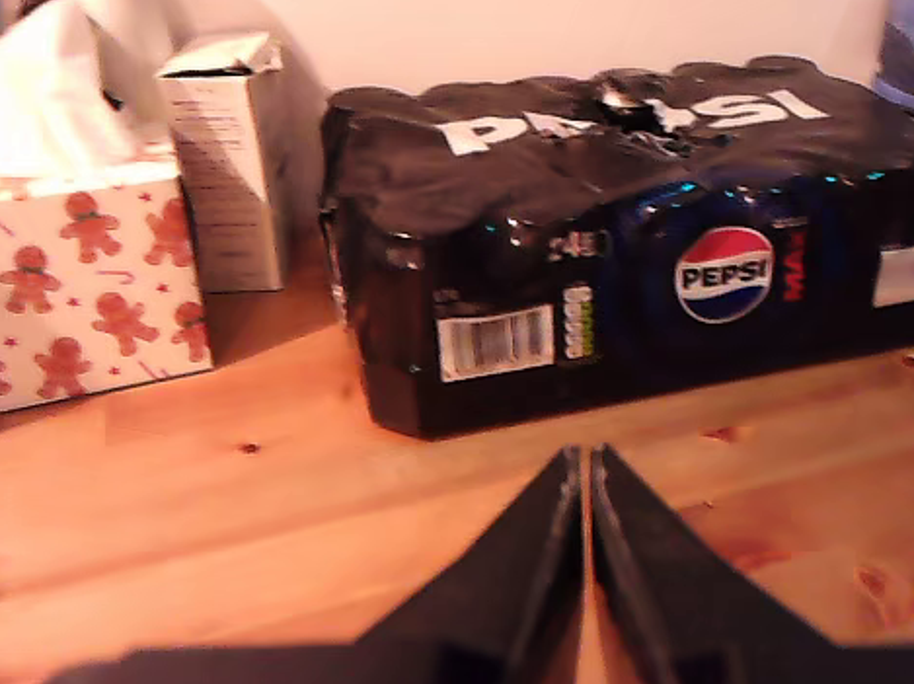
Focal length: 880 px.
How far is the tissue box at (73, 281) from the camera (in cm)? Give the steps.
True span ≈ 12.2 cm
Opposite edges: (53, 179), (95, 390)
Span in pixels = √((95 - 53)² + (390 - 179)²) = 215 px
Distance = focal length × true span / span in pixels = 880 × 12.2 / 215 = 49.9 cm
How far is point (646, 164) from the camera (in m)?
0.49
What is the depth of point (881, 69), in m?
0.76
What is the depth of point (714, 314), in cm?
49.2
